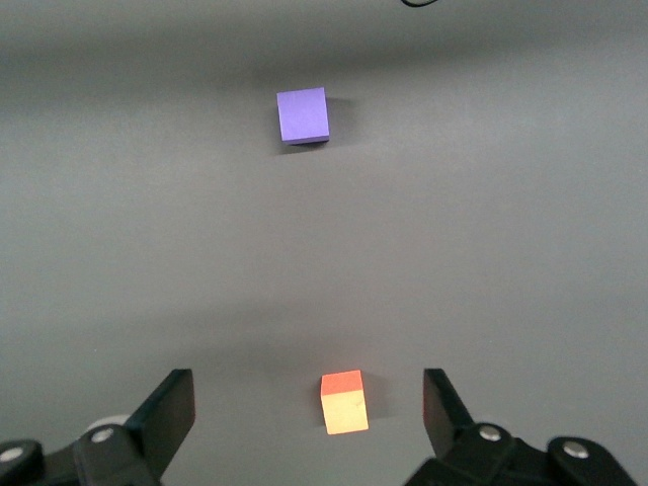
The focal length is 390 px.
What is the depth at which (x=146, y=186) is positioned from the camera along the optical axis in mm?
574

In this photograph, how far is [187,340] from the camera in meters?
0.611

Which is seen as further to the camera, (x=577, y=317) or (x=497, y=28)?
(x=577, y=317)

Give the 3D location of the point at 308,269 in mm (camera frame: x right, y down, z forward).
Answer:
(-27, 38, 589)

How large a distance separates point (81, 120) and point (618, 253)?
2.656 ft

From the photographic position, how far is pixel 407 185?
566mm

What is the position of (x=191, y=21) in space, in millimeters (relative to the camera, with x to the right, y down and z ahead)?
(-187, -309, 538)

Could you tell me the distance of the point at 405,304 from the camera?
0.594 m

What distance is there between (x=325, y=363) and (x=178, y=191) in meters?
0.343

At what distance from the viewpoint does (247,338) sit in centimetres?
60.8

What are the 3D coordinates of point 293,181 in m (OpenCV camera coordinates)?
(-0.049, -0.091, 0.569)

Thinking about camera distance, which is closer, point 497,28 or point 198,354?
point 497,28

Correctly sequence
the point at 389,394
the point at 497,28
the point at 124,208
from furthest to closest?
the point at 389,394 > the point at 124,208 > the point at 497,28

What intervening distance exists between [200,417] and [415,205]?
478 millimetres

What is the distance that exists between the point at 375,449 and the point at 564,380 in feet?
1.044

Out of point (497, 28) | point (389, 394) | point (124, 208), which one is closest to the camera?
point (497, 28)

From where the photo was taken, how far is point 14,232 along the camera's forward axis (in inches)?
23.19

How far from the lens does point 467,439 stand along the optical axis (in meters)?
0.106

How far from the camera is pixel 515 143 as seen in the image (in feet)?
1.816

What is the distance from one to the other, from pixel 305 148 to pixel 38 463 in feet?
1.645

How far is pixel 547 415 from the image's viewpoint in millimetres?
618

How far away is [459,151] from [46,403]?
76.0cm

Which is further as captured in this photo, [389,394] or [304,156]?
[389,394]
